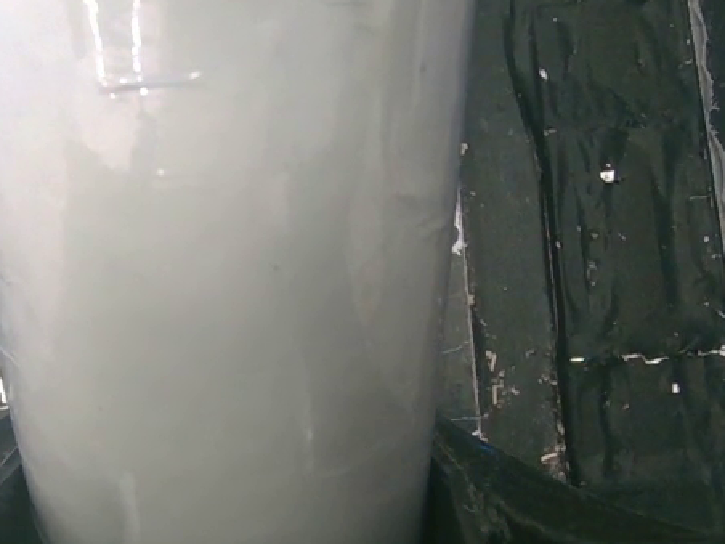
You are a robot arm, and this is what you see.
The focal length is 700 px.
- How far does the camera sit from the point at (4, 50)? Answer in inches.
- Around 2.3 in
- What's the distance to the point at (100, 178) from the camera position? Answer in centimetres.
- Around 6.2 cm
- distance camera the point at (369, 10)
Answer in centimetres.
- Around 6.6 cm
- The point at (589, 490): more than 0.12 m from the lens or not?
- No
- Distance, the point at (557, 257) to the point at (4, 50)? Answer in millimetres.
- Around 275 mm
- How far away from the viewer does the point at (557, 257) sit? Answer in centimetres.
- Around 31.0 cm
